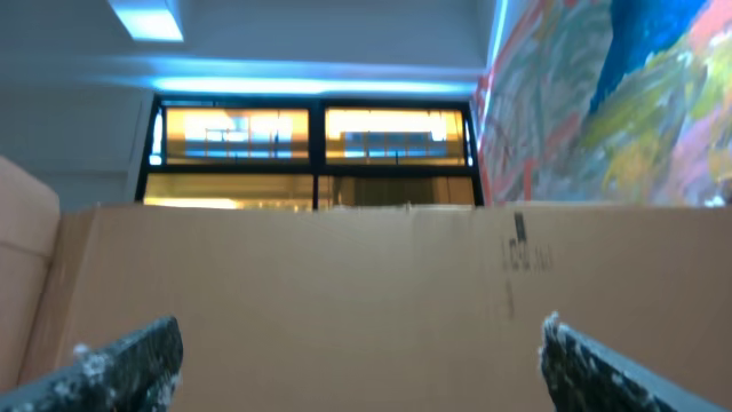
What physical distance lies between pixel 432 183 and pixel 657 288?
1915 mm

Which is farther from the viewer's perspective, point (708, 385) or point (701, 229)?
point (701, 229)

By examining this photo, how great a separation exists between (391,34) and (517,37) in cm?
80.4

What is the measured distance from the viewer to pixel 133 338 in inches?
3.05

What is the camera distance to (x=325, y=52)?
7.814ft

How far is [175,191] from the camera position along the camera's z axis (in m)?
2.43

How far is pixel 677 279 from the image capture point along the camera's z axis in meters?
0.80

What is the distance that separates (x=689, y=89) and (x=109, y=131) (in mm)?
2853

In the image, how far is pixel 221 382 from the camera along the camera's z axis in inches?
26.06

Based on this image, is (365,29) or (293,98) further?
(293,98)

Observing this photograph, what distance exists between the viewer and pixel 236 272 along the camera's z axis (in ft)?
2.40

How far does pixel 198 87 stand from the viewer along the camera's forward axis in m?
2.51

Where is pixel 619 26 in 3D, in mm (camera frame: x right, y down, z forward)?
(937, -670, 1367)

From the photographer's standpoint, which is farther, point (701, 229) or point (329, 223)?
point (701, 229)

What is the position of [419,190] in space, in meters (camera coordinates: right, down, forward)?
(0.366, -0.118, 2.640)

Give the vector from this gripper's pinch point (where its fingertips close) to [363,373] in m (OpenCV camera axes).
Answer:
(-0.007, 0.275, 0.593)

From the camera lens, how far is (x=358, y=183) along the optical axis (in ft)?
8.54

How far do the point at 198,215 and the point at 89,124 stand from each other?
215.1 centimetres

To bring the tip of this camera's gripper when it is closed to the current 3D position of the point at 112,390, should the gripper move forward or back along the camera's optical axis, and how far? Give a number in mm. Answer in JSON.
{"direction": "back", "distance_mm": 25}

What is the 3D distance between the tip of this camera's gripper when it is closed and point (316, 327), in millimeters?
651

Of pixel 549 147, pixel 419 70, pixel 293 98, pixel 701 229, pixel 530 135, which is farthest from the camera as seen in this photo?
pixel 293 98

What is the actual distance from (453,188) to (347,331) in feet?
6.90

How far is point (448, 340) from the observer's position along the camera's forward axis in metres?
0.72

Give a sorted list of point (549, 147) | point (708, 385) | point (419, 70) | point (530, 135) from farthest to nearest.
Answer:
point (419, 70)
point (530, 135)
point (549, 147)
point (708, 385)

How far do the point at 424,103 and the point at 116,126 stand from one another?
2086mm

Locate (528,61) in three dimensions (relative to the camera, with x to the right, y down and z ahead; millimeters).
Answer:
(869, -785, 1987)

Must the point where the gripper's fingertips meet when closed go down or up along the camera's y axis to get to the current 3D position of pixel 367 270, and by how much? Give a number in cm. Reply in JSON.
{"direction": "down", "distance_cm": 9.5}
